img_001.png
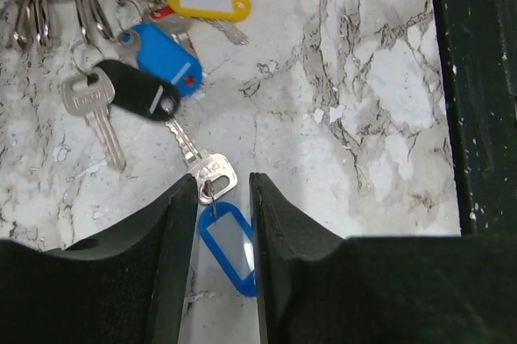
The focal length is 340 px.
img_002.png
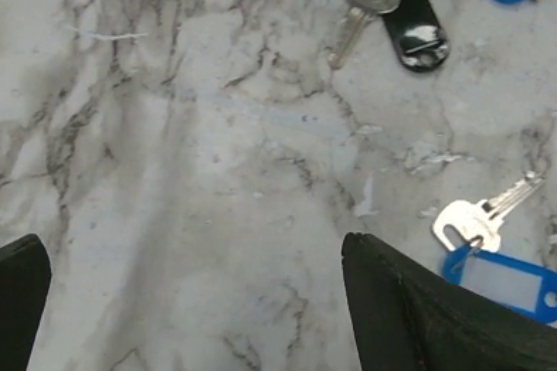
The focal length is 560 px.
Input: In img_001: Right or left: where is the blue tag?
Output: Left.
